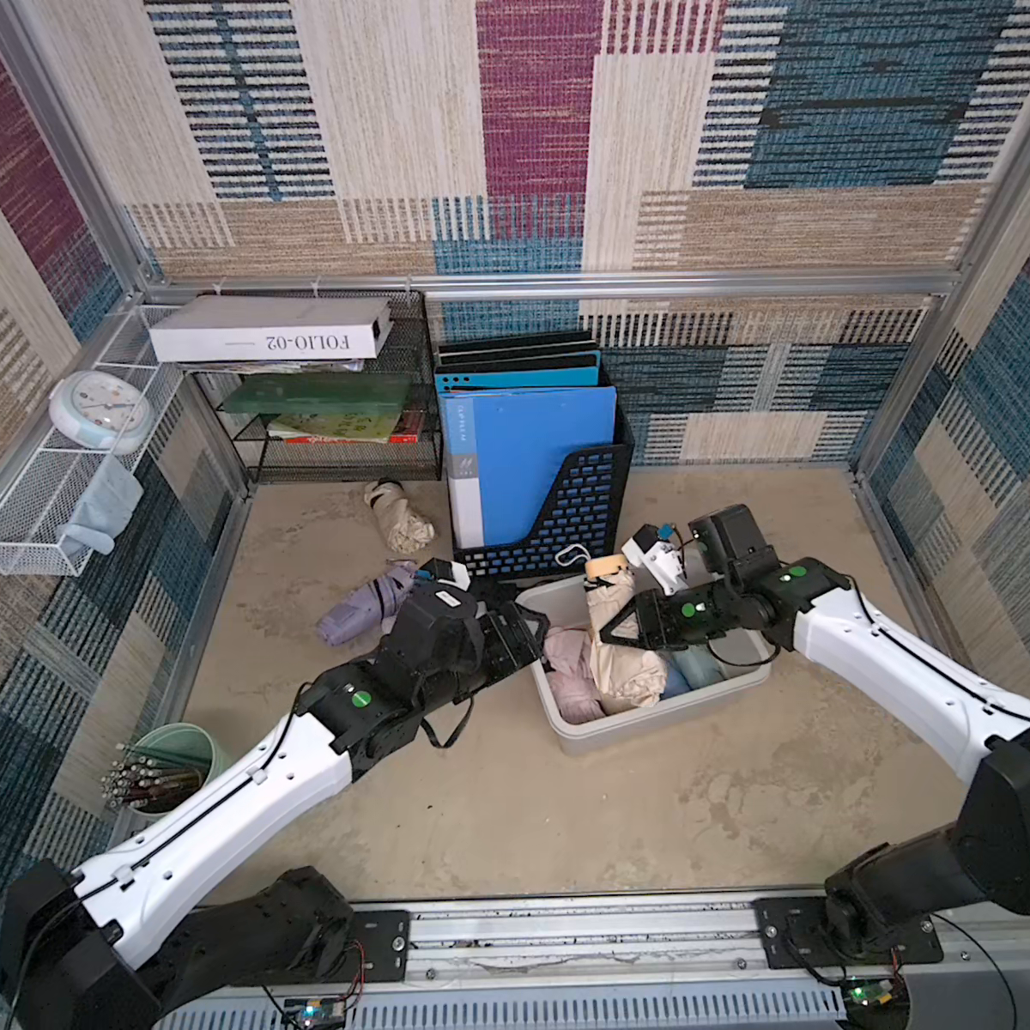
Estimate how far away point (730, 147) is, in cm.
83.0
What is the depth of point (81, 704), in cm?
82.8
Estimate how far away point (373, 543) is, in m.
1.13
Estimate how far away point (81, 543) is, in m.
0.67
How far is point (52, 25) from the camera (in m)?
0.72
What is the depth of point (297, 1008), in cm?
72.4
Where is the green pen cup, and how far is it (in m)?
(174, 744), 0.783 m
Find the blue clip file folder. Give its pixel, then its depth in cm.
(507, 450), 91.7 cm
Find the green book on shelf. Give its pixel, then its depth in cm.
(271, 394), 99.4 cm
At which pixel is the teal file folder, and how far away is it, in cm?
(580, 368), 95.6 cm
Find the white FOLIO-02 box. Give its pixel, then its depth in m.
(336, 331), 0.805 m
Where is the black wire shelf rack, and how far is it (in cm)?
(378, 418), 104.0 cm
